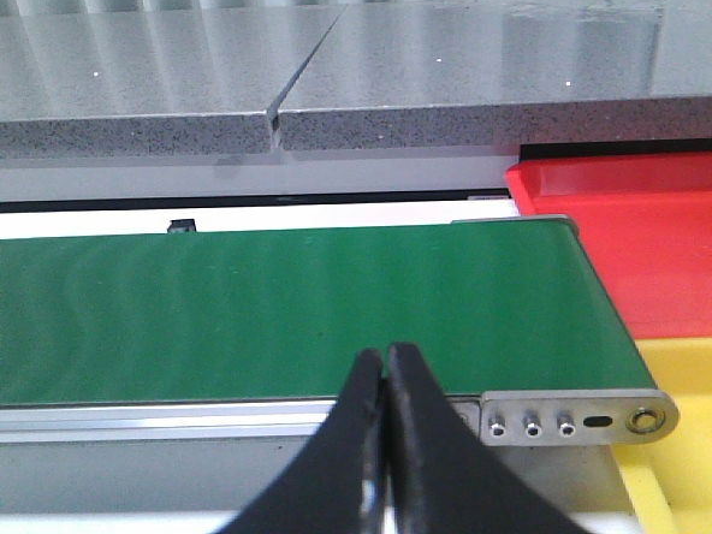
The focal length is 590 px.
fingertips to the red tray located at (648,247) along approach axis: 34.3 centimeters
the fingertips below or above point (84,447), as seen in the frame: above
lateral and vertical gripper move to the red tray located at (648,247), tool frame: right 20.7 centimeters and down 10.7 centimeters
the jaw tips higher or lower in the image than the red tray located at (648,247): lower
